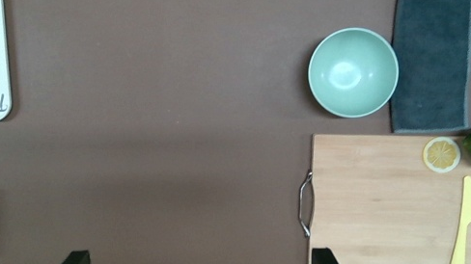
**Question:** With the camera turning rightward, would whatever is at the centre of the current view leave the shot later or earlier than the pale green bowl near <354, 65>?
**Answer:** Earlier.

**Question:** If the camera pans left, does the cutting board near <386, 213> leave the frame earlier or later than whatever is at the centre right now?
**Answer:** Earlier.

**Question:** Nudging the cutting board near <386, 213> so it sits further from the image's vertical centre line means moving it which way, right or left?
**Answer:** Right.

